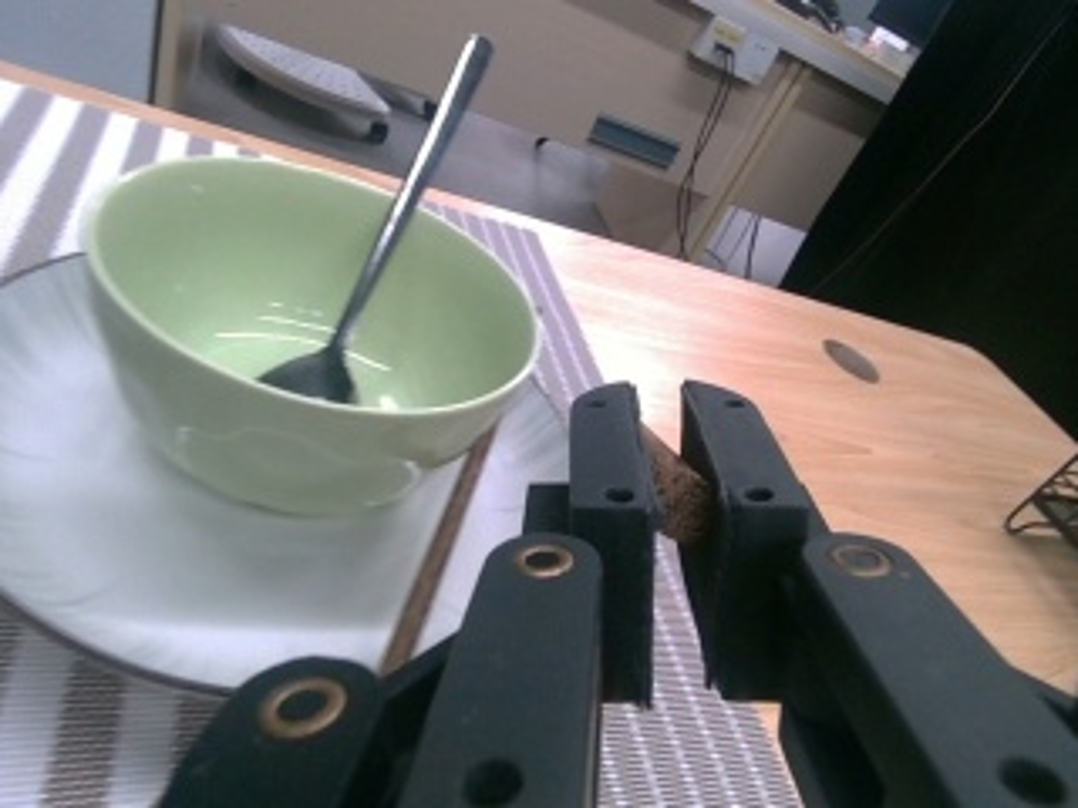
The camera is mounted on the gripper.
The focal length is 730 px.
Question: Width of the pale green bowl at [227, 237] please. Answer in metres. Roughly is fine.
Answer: Around 0.10 metres, I'd say.

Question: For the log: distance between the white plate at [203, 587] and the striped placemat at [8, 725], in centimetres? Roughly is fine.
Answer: ~5 centimetres

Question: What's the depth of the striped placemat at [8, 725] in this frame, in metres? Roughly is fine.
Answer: I'd say 0.15 metres.

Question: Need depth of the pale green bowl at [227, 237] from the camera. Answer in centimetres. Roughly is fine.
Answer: 23 centimetres, roughly.

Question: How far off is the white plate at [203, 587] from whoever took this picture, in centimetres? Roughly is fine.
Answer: The camera is 19 centimetres from the white plate at [203, 587].

